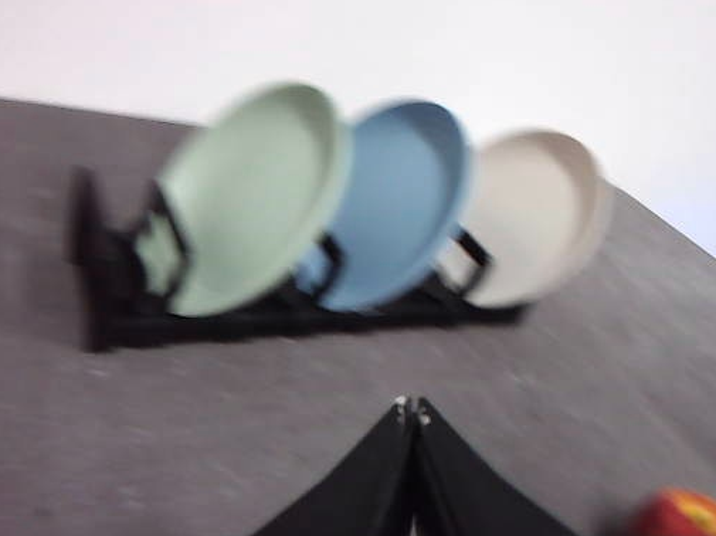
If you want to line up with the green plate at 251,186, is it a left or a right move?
Left, that's it.

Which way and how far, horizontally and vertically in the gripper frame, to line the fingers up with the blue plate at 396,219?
Move 13 mm to the left and 63 mm down.

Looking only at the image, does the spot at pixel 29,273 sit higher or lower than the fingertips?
In the image, the spot at pixel 29,273 appears higher than the fingertips.

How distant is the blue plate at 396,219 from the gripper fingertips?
About 423 mm.

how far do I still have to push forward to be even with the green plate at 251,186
About 400 mm, forward only.

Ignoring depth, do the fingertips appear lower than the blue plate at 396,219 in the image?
Yes.

